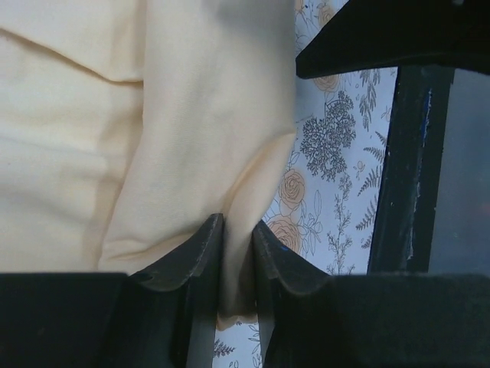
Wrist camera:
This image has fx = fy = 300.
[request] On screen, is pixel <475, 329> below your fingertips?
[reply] Yes.
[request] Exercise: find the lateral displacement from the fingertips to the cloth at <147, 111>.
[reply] The side-to-side move that centers the gripper on the cloth at <147, 111> is 38 mm left.
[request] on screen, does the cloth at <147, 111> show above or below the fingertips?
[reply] In the camera image, the cloth at <147, 111> is above the fingertips.
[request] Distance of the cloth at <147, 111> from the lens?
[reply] The distance between the camera and the cloth at <147, 111> comes out to 127 mm.
